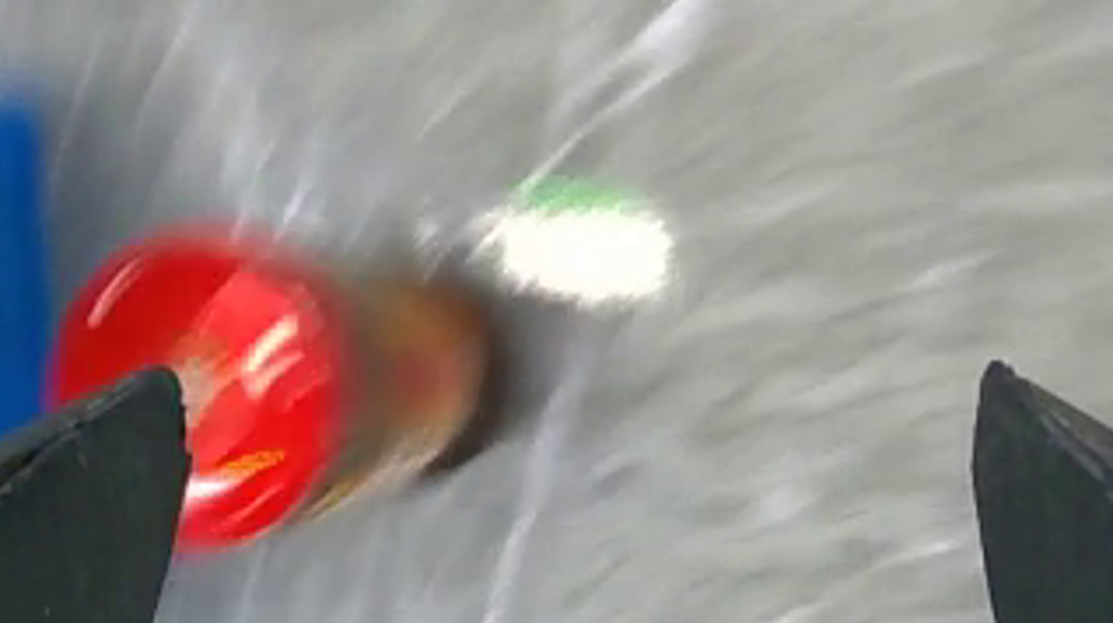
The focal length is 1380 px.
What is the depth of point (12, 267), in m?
0.425
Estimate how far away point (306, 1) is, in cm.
43.0
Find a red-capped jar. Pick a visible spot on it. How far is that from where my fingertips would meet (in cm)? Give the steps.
Where the fingertips would meet: pixel (567, 409), depth ≈ 14.9 cm
Red-capped jar: pixel (330, 386), depth ≈ 27.8 cm
Forward = object depth − fingertip depth = 27.8 − 14.9 = 12.9 cm
Right of the fingertips ≈ -5.2 cm
Down from the fingertips ≈ 1.2 cm
Distance = √(forward² + right² + down²) = √(12.9² + (-5.2)² + 1.2²) = 14.0 cm
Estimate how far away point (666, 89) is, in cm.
40.2
